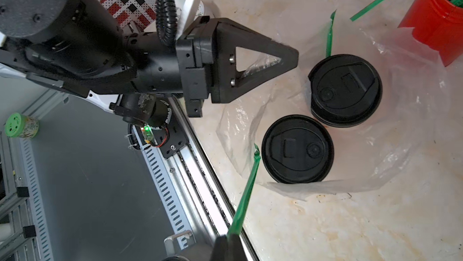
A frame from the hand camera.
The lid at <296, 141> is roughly 9 centimetres across.
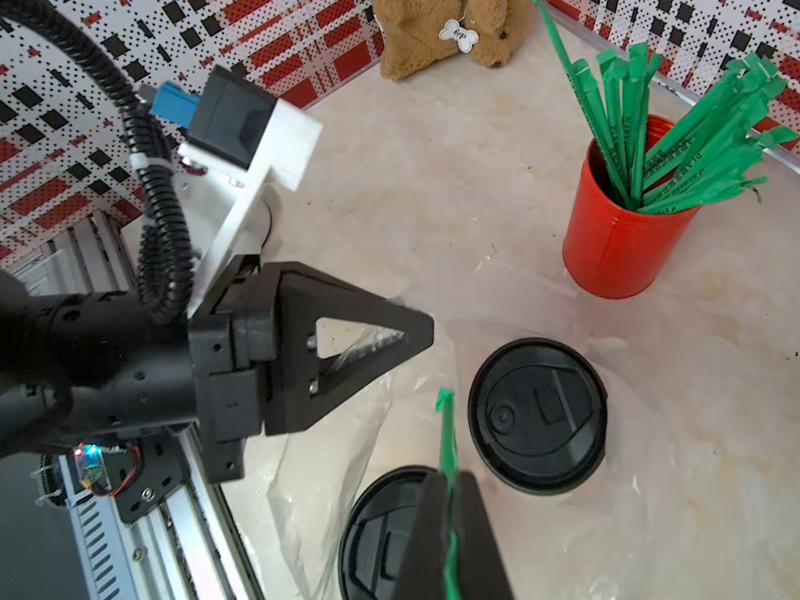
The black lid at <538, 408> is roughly 8 centimetres across.
